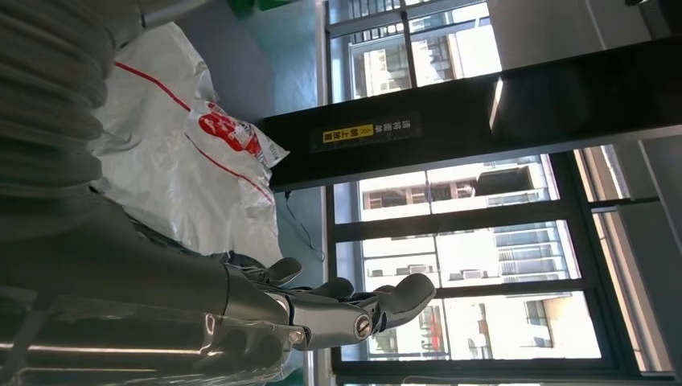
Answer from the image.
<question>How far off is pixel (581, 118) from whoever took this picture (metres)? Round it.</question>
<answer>~0.52m</answer>
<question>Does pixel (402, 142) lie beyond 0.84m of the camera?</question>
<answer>No</answer>
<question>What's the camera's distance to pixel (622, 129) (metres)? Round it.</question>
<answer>~0.50m</answer>
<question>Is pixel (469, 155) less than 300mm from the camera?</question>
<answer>No</answer>
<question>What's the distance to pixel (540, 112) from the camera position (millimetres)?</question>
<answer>~547mm</answer>
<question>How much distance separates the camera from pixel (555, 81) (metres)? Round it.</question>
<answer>~0.55m</answer>
